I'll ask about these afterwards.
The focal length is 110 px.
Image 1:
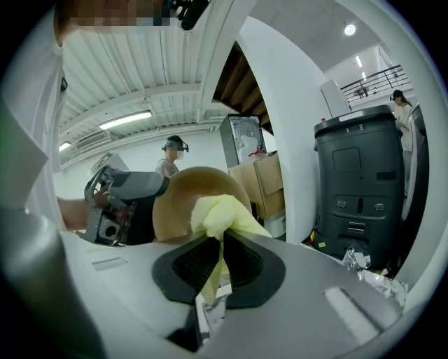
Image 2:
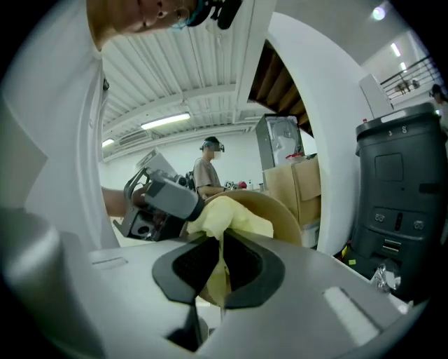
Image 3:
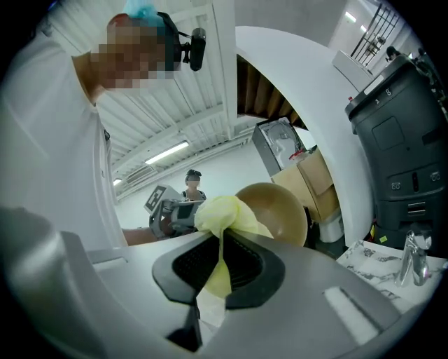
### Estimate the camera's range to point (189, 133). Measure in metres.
2.50

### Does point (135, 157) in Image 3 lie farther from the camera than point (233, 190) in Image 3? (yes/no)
No.

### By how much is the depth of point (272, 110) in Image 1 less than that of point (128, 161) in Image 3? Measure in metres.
1.46

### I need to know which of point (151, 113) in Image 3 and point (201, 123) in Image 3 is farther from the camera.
point (201, 123) in Image 3

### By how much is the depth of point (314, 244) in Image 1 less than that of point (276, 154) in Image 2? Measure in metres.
0.73

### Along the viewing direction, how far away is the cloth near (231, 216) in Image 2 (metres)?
0.10

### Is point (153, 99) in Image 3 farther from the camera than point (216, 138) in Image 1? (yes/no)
No.

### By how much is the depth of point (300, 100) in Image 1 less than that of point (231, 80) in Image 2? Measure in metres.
0.82

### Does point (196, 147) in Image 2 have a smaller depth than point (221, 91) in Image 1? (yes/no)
No.

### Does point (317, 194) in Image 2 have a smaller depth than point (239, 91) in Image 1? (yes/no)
Yes.

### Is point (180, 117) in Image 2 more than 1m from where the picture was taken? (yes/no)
Yes.

